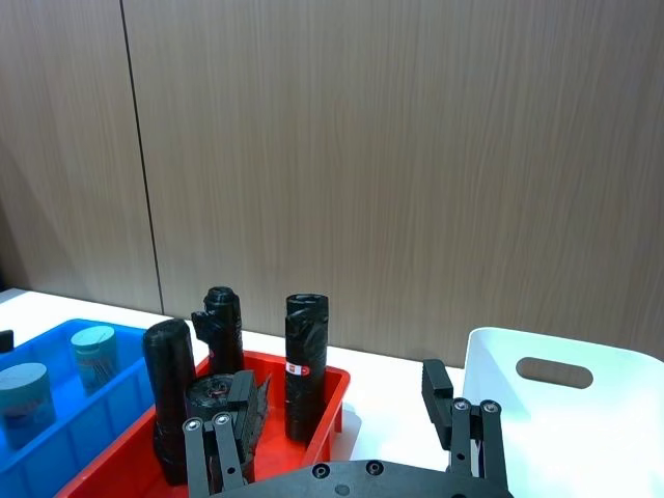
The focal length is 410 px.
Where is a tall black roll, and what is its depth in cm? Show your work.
Pixel: (307, 311)
Opposite edges: (302, 441), (308, 294)
Size in pixels = √((308 - 302)² + (441 - 294)²) = 147 px
Real size ≈ 16.3 cm
Depth = focal length · real size / size in pixels = 410 · 16.3 / 147 = 45.5 cm
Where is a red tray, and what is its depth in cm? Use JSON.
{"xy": [126, 471], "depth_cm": 36.4}
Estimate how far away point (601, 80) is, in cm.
44.0
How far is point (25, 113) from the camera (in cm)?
69.6
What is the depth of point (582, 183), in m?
0.475
